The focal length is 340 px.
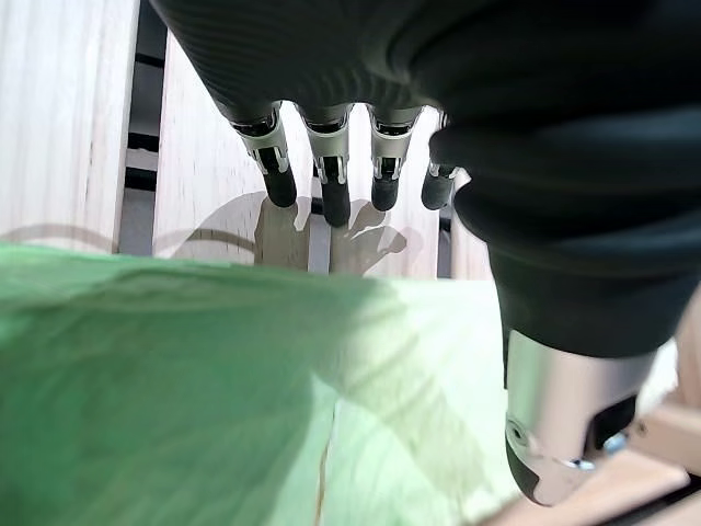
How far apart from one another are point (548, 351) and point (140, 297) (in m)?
0.124

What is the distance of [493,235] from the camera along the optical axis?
2.44 inches

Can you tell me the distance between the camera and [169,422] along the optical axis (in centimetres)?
11.7

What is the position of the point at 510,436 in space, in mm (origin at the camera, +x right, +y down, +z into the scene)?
(42, 42, 95)

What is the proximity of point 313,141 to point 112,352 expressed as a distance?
0.105m

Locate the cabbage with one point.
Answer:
(218,384)

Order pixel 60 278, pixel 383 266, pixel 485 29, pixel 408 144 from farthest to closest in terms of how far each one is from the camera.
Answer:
pixel 383 266, pixel 408 144, pixel 60 278, pixel 485 29

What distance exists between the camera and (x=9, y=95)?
125 mm

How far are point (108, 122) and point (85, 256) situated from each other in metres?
0.057

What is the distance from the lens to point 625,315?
0.205 feet

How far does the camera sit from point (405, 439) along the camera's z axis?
6.35 inches

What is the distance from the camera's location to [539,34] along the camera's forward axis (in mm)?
43

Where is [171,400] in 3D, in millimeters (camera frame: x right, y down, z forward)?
(-65, 41, 119)

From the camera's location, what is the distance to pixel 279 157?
0.134 m

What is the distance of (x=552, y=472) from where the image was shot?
0.092m

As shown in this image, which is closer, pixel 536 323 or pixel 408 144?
pixel 536 323

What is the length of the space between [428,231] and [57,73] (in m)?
0.184

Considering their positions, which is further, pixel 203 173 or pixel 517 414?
pixel 203 173
